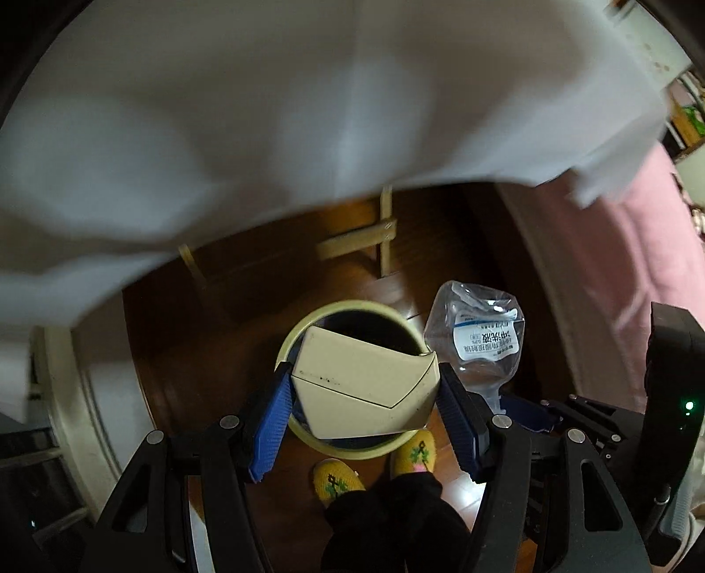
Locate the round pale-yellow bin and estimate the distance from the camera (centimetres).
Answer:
(291,340), 38.6 centimetres
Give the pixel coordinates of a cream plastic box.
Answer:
(366,388)
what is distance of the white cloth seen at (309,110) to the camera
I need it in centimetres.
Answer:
Estimated at 7.4 centimetres.
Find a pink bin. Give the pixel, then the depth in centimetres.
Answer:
No pink bin in view, so I can't say.
